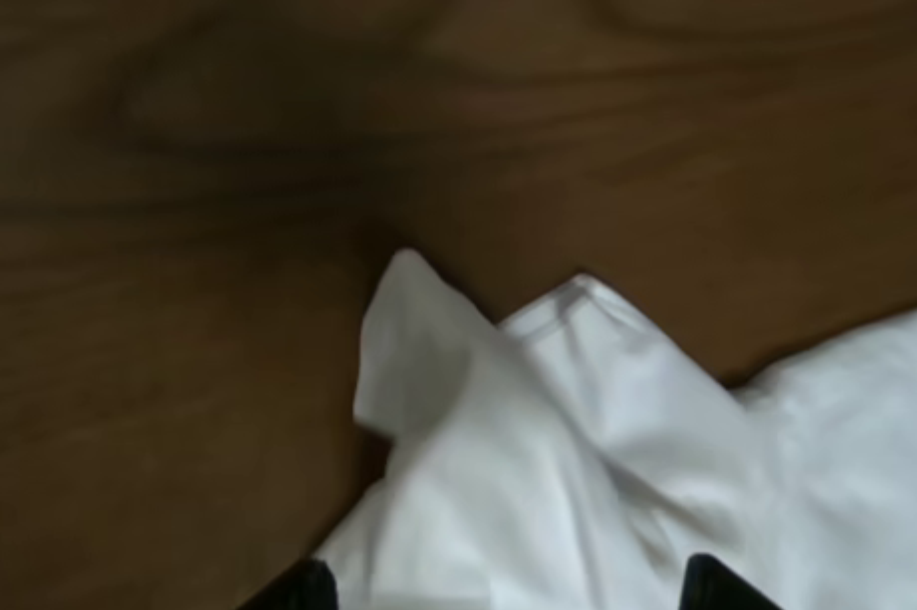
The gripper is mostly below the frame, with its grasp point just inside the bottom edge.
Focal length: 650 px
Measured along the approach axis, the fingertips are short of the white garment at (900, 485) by 144 millimeters.
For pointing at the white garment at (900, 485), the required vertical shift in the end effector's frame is down.
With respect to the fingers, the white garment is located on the right.
